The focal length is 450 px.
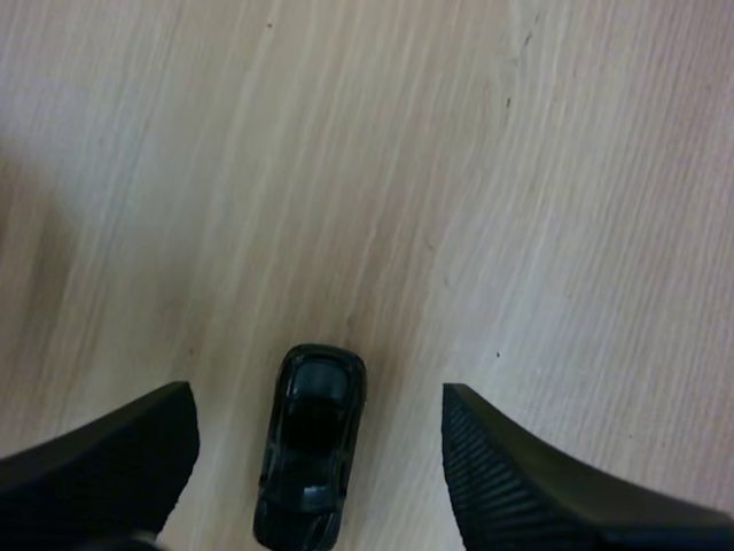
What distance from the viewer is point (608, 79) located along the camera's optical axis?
0.154 meters

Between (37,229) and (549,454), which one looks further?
(37,229)

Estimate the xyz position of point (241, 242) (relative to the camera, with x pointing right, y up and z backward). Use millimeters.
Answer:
(-44, 12, -151)

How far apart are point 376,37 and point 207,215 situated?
8.3 cm

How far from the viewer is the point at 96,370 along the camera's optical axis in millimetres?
150

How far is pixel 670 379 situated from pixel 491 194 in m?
0.093

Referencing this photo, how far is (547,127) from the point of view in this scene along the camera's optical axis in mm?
154

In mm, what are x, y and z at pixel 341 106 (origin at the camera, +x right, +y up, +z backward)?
(-10, 58, -150)

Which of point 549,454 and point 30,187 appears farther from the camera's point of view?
point 30,187

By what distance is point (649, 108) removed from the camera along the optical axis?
0.155 metres

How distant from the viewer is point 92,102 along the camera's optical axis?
146 millimetres

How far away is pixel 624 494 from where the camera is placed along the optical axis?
0.204ft

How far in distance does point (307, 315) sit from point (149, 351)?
0.055 metres

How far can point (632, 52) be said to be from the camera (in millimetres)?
154

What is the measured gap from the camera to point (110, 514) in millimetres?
80

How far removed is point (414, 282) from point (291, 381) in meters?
0.052

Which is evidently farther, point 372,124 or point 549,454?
point 372,124

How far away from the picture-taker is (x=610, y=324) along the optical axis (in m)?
0.158

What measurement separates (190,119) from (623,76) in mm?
149

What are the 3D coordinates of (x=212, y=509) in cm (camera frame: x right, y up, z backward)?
(-5.5, -8.0, -15.4)

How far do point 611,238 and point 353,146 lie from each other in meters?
0.096
